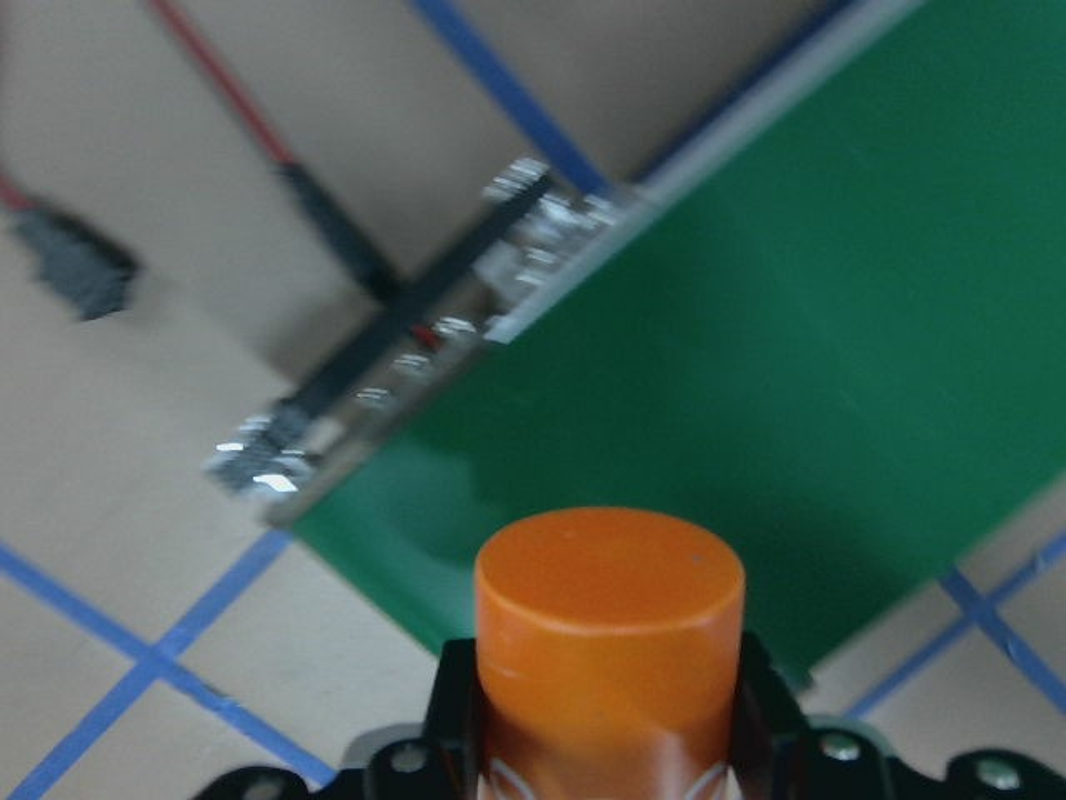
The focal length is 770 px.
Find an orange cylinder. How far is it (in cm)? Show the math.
Pixel: (612, 607)
Endpoints: (477, 654), (737, 654)
Apparent span = 737 - 477 = 260 px
True span: about 4.4 cm
Distance from the camera = focal length * true span / apparent span = 770 * 4.4 / 260 = 13.0 cm
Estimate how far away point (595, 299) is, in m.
0.20
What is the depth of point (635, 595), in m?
0.13
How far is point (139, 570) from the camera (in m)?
0.29
